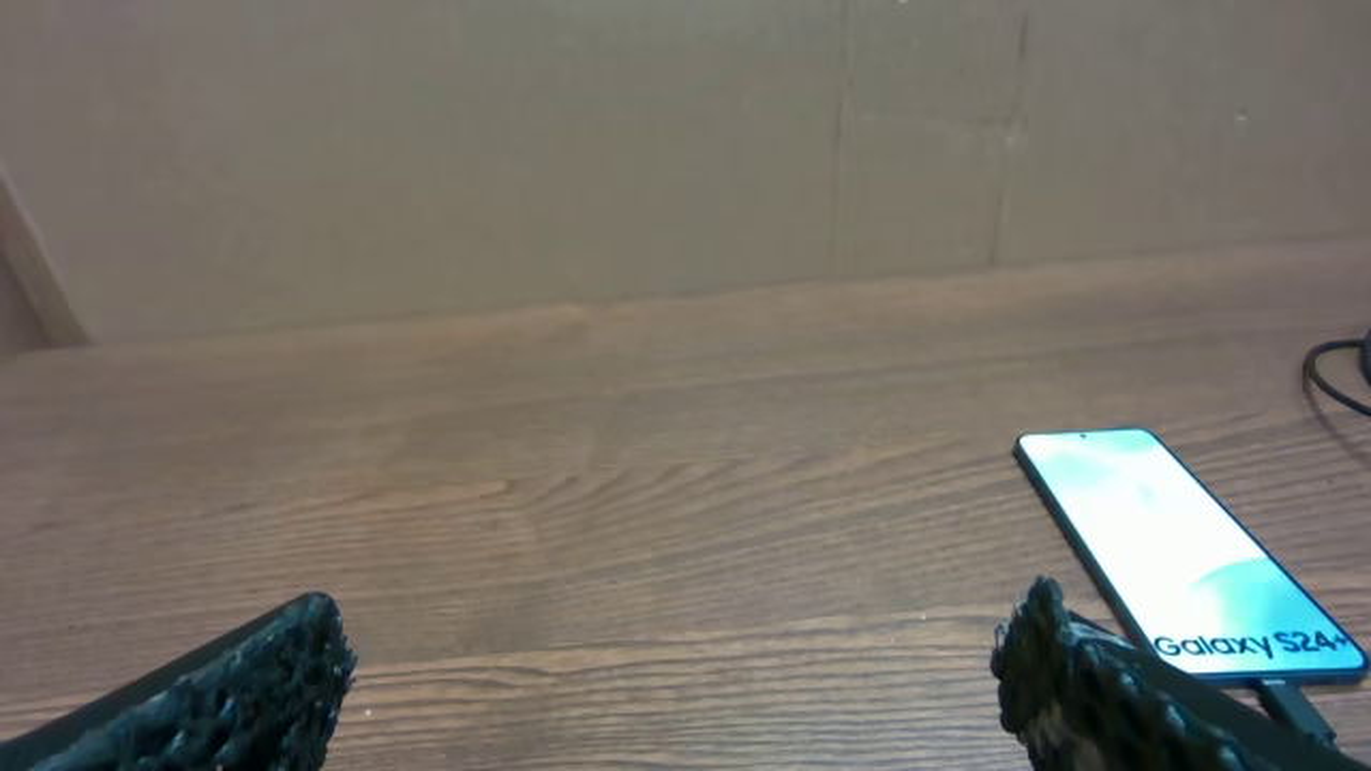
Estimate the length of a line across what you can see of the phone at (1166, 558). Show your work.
Physical size ≈ 15.5 cm
Edge pixels: (1044, 433), (1281, 677)
Size in the image = √((1281 − 1044)² + (677 − 433)²) = 340 px
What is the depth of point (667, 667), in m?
0.286
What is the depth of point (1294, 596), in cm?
28.2
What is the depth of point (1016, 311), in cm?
54.5
